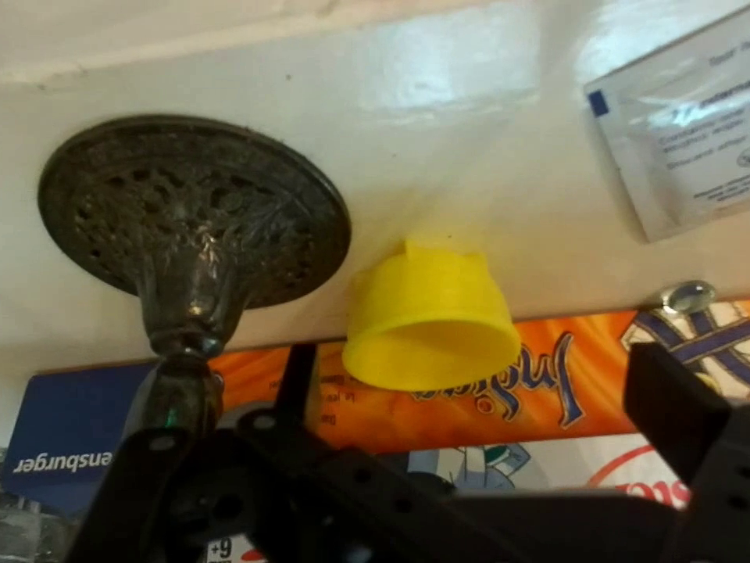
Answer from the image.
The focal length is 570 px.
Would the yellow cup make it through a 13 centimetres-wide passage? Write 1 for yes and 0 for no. 1
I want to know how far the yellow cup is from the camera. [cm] About 20.0 centimetres.
